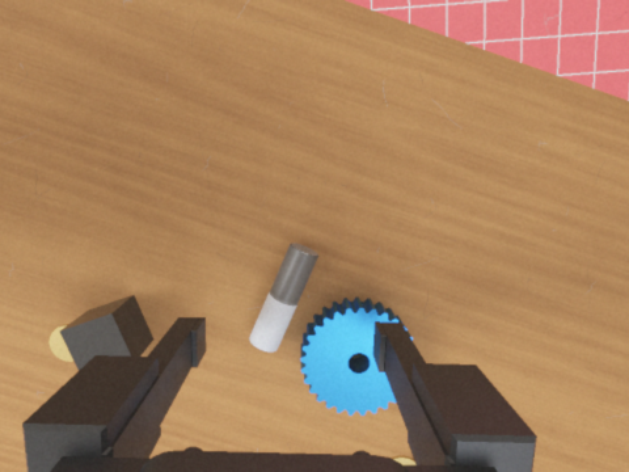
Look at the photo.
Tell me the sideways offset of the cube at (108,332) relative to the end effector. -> Left by 78 mm
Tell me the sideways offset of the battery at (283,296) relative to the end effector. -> Left by 3 mm
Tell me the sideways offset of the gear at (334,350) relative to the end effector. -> Right by 20 mm
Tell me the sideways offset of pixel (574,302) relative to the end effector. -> Right by 136 mm
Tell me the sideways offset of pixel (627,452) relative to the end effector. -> Right by 174 mm
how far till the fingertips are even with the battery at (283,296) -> Approx. 19 mm
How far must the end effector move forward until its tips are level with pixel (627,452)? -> Approx. 36 mm
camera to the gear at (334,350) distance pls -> Approx. 191 mm
